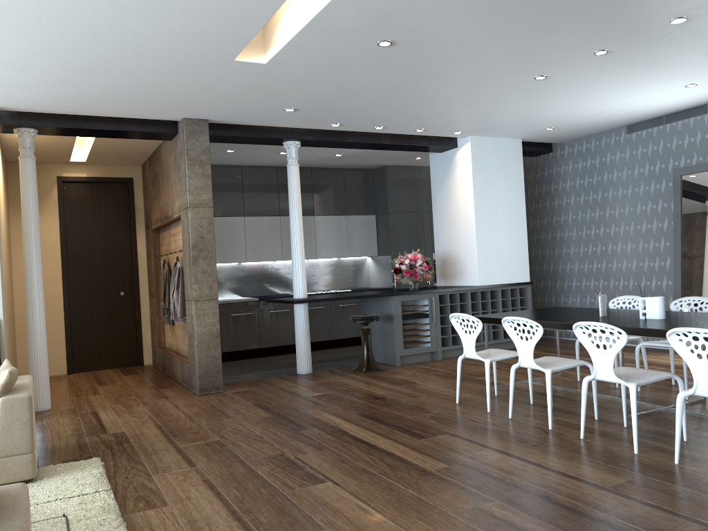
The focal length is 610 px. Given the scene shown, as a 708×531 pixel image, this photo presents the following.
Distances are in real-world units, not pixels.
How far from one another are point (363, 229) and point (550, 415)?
648 cm

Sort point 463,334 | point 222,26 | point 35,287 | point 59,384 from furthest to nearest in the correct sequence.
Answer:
point 59,384 > point 35,287 > point 463,334 > point 222,26

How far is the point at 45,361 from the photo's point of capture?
248 inches

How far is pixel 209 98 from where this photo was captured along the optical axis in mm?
5942

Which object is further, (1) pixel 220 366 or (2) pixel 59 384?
(2) pixel 59 384

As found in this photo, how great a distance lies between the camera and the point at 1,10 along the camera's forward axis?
12.5 feet

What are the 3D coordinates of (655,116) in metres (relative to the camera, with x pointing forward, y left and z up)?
(7.86, -3.86, 1.91)

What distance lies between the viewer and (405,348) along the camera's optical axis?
7.87 meters

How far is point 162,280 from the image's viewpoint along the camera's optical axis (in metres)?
8.28

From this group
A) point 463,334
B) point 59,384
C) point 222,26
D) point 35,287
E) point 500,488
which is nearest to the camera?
point 500,488

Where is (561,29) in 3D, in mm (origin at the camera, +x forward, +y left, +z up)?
(4658, -1573, 1794)

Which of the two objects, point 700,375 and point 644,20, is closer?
point 700,375

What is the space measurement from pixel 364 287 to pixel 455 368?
12.8 feet

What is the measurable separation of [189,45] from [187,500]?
3170mm

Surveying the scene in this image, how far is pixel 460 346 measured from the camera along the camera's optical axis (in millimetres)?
8268

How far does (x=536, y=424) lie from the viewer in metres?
4.70

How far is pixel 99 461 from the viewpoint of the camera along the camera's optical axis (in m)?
4.31

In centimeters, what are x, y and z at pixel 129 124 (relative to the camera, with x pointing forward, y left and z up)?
(663, 243, 152)

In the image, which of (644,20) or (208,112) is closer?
(644,20)

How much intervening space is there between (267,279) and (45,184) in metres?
3.56

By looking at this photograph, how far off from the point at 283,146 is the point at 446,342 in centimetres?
337

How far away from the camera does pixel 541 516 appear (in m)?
3.02

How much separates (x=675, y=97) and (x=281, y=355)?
6319mm
